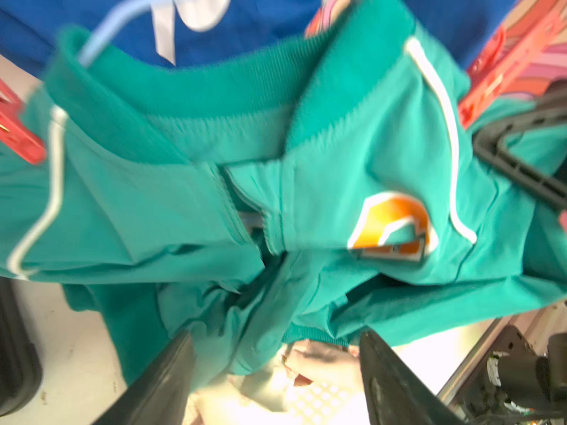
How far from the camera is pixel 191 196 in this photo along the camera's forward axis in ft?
0.38

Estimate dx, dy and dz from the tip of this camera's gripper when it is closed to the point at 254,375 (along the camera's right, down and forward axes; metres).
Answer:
(-0.020, 0.078, 0.103)

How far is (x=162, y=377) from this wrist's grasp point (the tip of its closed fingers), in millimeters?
42

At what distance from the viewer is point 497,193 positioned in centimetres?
14.6

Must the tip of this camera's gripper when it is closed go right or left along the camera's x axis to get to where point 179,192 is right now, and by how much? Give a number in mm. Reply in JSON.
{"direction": "left", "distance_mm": 47}

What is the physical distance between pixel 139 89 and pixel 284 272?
0.444ft

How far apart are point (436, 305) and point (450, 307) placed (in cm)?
1.1

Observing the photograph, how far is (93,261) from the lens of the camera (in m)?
0.13

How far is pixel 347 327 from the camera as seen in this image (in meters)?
0.20

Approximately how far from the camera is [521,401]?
1.147ft

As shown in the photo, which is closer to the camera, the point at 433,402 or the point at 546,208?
the point at 433,402

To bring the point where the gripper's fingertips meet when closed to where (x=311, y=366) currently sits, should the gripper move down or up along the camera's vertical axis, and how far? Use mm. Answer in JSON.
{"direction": "down", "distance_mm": 82}

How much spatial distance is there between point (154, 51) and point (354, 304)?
26.0cm

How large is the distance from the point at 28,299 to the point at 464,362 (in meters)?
0.58

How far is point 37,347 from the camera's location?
225mm

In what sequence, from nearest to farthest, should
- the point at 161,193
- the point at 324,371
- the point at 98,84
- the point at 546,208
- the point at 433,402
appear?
1. the point at 433,402
2. the point at 98,84
3. the point at 161,193
4. the point at 546,208
5. the point at 324,371

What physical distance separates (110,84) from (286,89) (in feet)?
0.25

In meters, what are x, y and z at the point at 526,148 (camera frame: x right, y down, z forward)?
(0.141, -0.035, 0.144)

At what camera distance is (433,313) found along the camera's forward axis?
0.18m

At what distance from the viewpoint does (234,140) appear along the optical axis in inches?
4.31

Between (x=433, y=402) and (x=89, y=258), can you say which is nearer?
(x=433, y=402)

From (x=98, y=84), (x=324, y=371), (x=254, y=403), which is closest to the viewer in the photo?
(x=98, y=84)

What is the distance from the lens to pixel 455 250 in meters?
0.16

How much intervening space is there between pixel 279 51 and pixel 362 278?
15.1cm

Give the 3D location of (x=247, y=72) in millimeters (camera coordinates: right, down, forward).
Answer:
(-16, -57, 102)

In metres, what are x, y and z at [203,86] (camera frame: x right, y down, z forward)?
(-0.036, -0.052, 0.103)
